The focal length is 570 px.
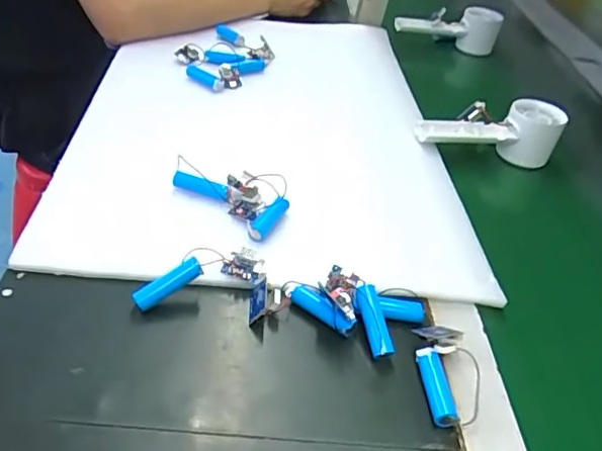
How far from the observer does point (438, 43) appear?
3.076 feet

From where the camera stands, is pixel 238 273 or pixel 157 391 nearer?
pixel 157 391

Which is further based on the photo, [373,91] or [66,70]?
[373,91]

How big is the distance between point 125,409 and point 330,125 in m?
0.759

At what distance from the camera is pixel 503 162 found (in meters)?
0.645

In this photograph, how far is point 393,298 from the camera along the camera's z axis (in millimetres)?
409

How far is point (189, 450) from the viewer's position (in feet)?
1.019

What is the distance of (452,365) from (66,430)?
24.6cm

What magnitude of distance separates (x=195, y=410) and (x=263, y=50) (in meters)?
0.513

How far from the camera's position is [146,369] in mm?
348

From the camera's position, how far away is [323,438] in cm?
33.0

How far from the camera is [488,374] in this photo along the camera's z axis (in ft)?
1.255

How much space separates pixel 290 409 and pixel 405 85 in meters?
0.786

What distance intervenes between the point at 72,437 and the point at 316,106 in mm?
740

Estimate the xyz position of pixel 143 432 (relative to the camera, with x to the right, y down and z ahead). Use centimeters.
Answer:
(-8.9, 11.7, 31.5)

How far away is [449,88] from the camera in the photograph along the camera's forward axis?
102.0 cm

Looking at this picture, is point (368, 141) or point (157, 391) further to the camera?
point (368, 141)

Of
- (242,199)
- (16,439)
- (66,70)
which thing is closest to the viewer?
(16,439)

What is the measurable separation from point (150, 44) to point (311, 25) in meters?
0.256

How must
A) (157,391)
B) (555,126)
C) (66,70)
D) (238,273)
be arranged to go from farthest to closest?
(66,70), (555,126), (238,273), (157,391)

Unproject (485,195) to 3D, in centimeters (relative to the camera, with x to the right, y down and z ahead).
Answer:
(21.1, -3.4, 66.3)

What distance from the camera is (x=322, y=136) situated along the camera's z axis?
1015mm

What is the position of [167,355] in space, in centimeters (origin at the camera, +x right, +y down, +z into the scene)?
(-8.6, 8.3, 35.9)
